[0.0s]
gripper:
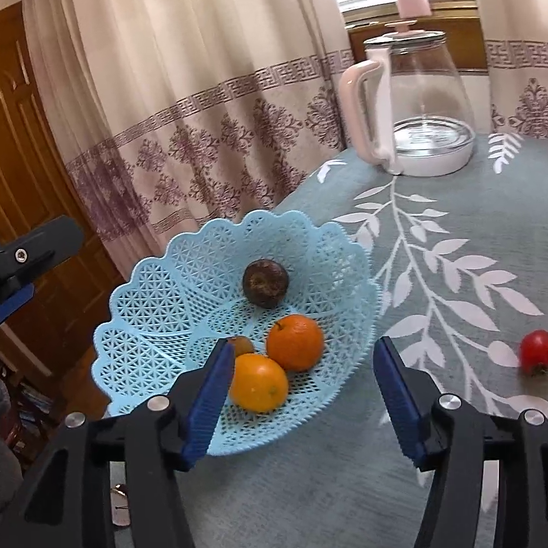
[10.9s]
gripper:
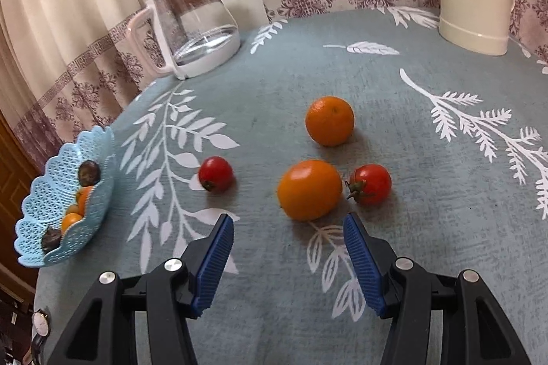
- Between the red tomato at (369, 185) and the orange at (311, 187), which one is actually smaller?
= red tomato
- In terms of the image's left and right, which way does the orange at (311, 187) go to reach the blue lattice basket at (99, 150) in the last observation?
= left
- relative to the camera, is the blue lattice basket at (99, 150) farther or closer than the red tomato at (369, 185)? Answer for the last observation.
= farther
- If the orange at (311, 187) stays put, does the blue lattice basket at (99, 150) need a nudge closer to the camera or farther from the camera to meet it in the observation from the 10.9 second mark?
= closer
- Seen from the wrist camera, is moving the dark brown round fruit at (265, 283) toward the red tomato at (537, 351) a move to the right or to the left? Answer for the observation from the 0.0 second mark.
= right
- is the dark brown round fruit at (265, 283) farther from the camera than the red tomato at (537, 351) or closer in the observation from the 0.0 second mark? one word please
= farther
